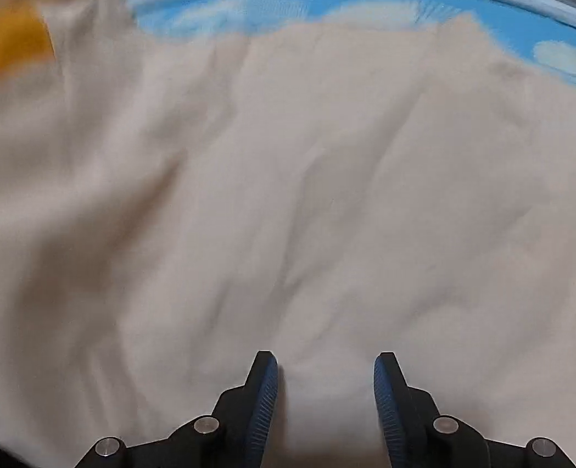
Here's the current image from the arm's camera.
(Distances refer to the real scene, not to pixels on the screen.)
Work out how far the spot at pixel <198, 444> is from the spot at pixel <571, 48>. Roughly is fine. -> 68 cm
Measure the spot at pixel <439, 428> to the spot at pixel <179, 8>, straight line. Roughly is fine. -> 78 cm
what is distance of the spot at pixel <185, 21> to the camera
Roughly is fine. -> 50 cm
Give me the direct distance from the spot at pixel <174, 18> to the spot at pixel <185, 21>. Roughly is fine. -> 6 cm
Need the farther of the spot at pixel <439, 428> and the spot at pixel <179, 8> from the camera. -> the spot at pixel <179, 8>
